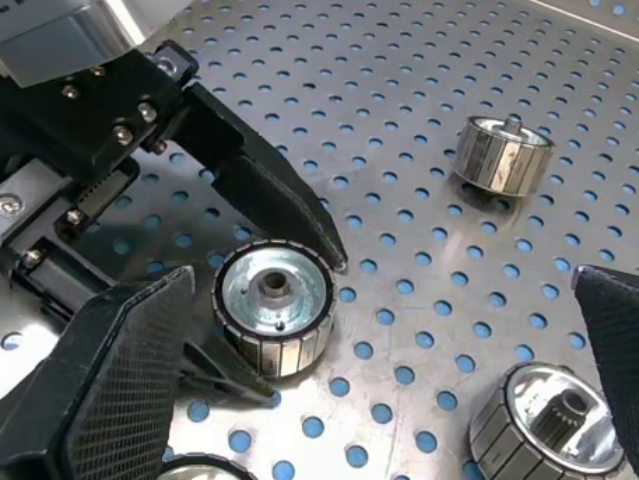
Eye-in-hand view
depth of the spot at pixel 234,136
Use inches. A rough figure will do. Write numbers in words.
Seven inches
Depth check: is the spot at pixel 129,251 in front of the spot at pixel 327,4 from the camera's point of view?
Yep
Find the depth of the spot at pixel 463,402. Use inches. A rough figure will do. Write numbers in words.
Seven inches
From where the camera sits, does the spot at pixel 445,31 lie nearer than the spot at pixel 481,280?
Nope
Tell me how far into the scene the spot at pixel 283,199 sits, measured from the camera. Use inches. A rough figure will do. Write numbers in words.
Seven inches
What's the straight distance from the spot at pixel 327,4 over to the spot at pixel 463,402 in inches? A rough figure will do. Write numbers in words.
Ten inches
